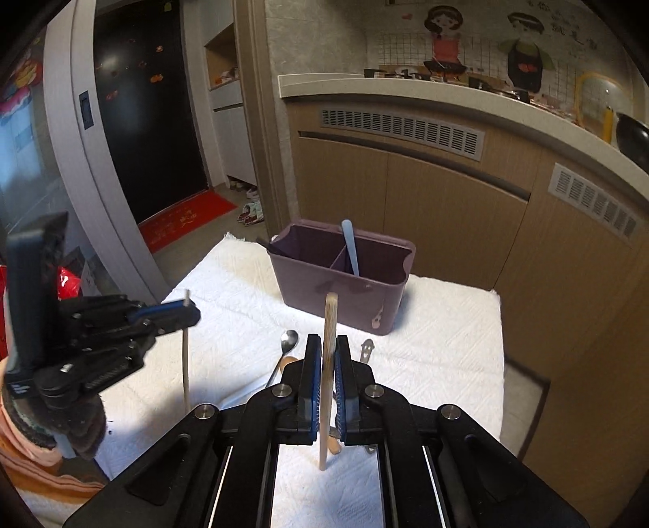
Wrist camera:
> Along the viewing direction, how far away is the surface at (142, 327)?
Approx. 5.3 inches
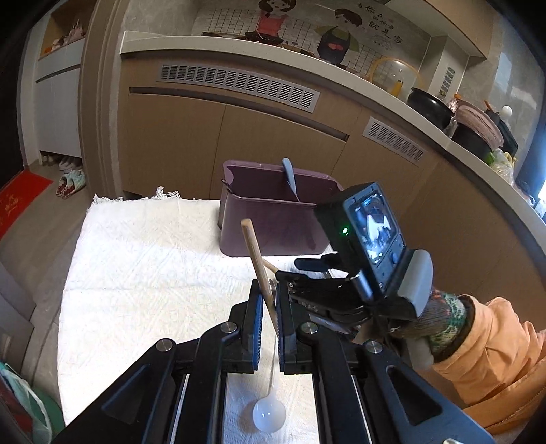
> Along the viewing direction, how far away is the surface at (310, 349)?
Approx. 2.7 inches
